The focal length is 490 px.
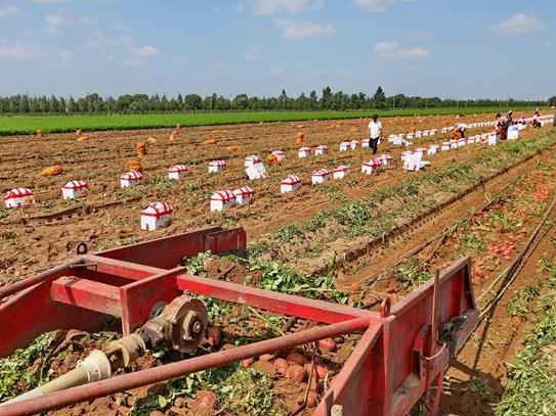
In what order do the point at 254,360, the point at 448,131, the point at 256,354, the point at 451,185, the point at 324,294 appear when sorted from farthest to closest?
1. the point at 448,131
2. the point at 451,185
3. the point at 324,294
4. the point at 254,360
5. the point at 256,354

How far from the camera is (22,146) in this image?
79.2 feet

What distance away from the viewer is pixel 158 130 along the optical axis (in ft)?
133

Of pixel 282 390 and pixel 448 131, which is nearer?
pixel 282 390

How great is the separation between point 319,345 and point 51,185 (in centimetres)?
1236

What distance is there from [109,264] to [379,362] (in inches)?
88.7

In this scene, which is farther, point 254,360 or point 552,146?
point 552,146

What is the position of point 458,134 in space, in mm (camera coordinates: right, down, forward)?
(10519, -4340, 30440)

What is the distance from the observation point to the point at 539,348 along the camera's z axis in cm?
556

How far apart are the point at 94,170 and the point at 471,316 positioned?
15.1 metres

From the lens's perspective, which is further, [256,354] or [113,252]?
[113,252]

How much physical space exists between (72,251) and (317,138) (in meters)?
26.4

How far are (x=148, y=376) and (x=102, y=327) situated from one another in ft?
7.41

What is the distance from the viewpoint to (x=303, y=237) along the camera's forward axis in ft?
29.2

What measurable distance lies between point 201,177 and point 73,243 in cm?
757

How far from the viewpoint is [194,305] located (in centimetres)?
344

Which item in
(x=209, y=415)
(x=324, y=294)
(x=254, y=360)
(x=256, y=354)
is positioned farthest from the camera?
(x=324, y=294)

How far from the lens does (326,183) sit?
14.9 m

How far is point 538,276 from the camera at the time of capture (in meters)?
8.22

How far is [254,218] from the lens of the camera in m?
10.7

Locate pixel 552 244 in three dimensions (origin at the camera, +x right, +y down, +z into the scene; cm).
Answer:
(515, 71, 993)

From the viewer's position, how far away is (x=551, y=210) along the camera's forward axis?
12556 millimetres

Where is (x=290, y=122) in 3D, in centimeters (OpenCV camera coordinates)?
(119, -938, 5413)
